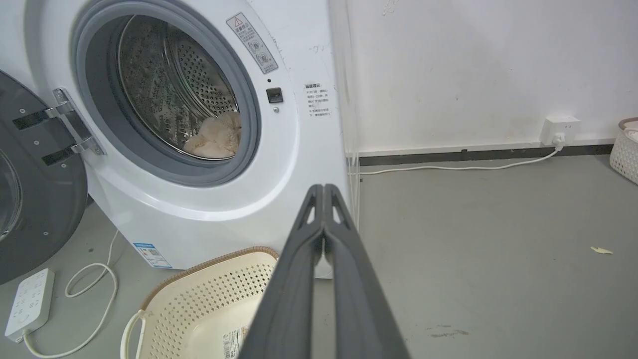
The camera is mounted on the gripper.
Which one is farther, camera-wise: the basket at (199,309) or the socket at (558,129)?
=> The socket.
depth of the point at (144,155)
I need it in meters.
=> Approx. 0.503 meters.
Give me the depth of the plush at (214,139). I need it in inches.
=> Approx. 24.4 inches.
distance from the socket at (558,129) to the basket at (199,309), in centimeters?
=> Approx. 121.5 centimeters.
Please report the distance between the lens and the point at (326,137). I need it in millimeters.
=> Approx. 373 millimeters.
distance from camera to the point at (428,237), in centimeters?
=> Approx. 69.0 centimeters.
